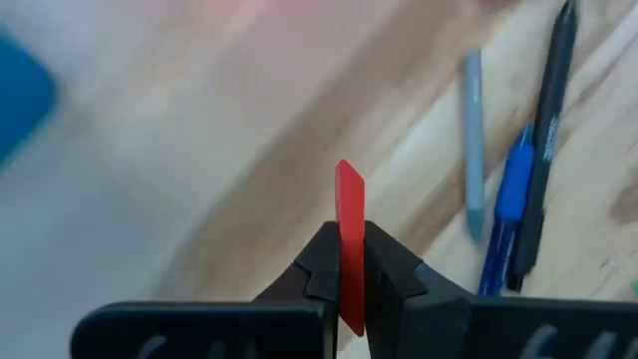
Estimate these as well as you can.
From the camera, how far is point column 173, row 139?

Roughly 14.5cm from the viewpoint.

distance point column 347, row 48 and point column 540, row 179

~11.0cm

How far apart are point column 113, row 198 and point column 374, row 281 in real space, point to point?

Close to 12.5cm.

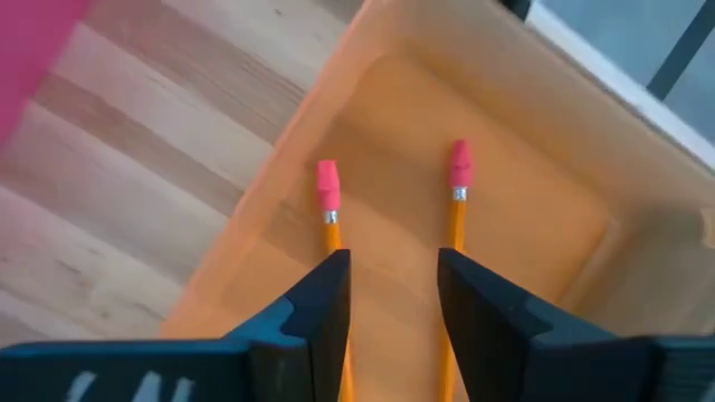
From the camera, how far is point column 135, row 165?

Roughly 18.0cm from the viewpoint.

distance point column 667, row 37 and point column 135, row 165

~146.1cm

How far apart are point column 366, row 266 and point column 636, row 122 in real space, point to point?

Close to 13.6cm.

